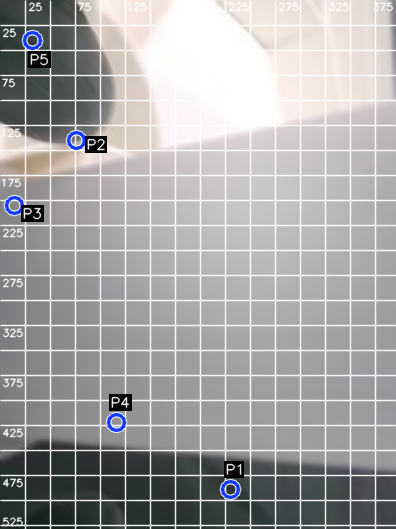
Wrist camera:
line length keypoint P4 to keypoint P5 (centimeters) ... 4.1
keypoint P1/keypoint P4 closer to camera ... keypoint P4
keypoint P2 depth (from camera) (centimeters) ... 7.8
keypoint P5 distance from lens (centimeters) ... 6.5
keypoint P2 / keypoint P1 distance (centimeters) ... 23.4
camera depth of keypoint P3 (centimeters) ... 7.5
